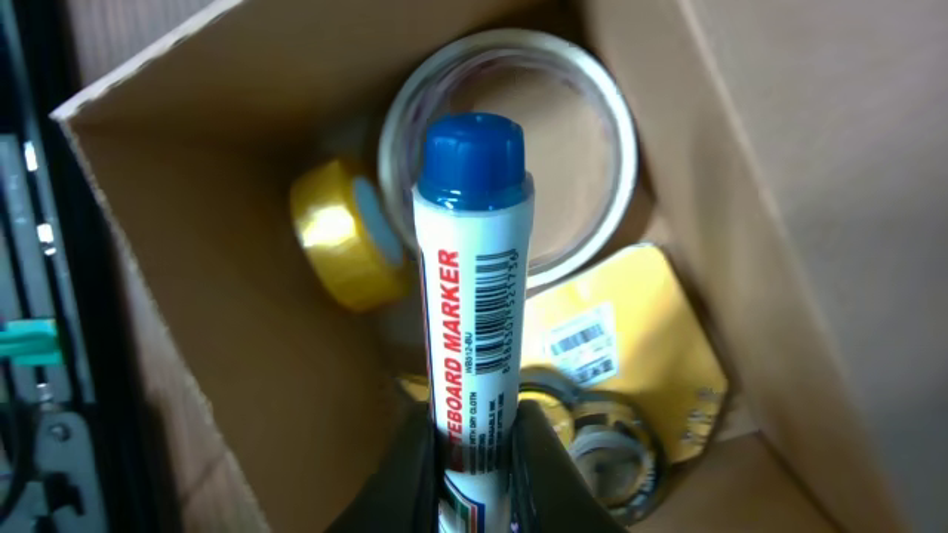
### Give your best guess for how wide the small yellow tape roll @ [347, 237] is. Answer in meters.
About 0.030 m.

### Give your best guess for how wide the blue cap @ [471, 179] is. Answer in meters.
About 0.012 m.

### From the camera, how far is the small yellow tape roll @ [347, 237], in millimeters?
About 161 mm.

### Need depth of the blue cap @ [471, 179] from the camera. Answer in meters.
About 0.056 m.

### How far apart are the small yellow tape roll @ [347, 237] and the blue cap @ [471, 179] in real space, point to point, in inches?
About 4.4 in.

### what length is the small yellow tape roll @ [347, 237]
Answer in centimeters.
About 5.1 cm.

